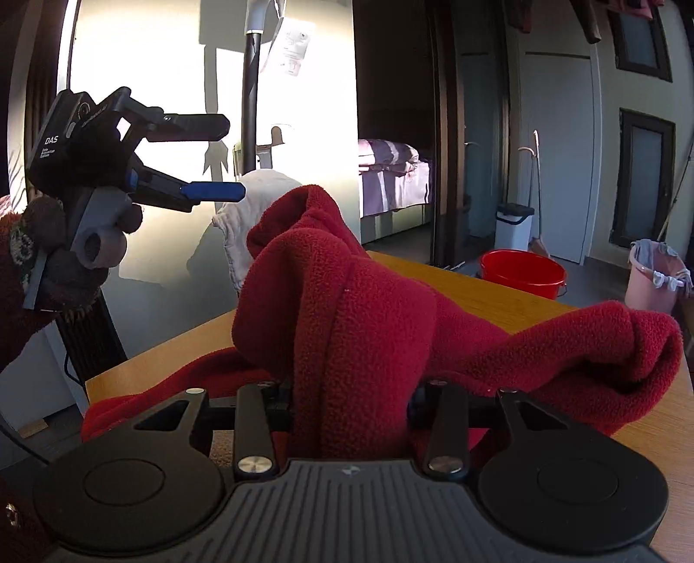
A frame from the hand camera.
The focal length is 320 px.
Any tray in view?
Nope
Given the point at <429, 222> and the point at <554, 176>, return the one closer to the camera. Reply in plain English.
Closer: the point at <554, 176>
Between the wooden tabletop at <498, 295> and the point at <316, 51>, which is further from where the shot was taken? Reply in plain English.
The point at <316, 51> is more distant.
